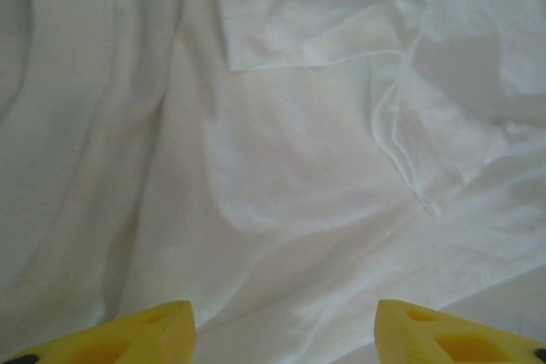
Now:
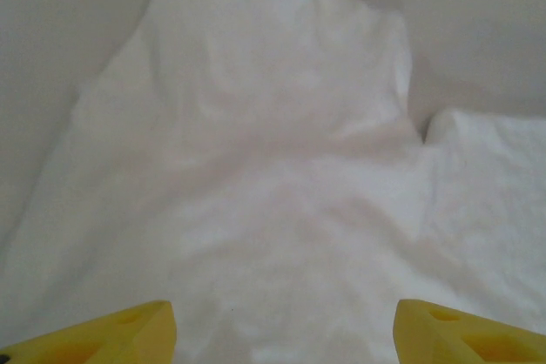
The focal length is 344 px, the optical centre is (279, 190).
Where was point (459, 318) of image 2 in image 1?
on the gripper
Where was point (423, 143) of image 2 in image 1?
out of view
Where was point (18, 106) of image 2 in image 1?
out of view
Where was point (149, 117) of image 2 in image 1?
out of view
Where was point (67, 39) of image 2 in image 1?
out of view
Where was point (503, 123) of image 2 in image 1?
out of view
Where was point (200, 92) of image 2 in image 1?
out of view
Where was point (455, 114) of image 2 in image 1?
out of view
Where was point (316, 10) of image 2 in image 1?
out of view
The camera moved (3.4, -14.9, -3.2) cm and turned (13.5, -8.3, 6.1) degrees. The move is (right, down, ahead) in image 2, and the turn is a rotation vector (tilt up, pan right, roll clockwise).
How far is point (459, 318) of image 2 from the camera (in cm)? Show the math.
Match in image 1: it moves with the camera, so can't triangulate
Depth by eye ≈ 7.8 cm
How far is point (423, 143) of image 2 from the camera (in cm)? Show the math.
Match in image 1: out of view, so can't triangulate
Depth by eye ≈ 26.4 cm
